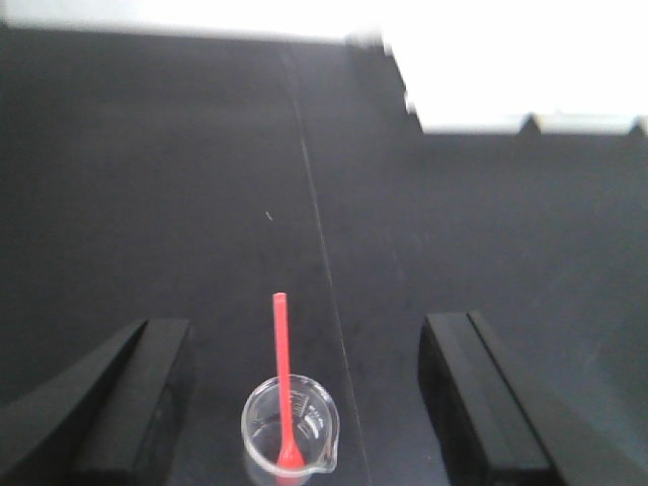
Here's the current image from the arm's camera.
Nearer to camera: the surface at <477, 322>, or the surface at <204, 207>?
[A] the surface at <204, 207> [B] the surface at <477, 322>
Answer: [B]
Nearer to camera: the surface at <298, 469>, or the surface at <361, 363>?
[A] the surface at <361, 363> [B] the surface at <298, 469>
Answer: [B]
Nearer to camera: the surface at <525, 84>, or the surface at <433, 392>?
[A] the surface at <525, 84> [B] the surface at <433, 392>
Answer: [B]
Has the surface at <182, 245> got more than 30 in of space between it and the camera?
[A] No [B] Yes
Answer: [A]
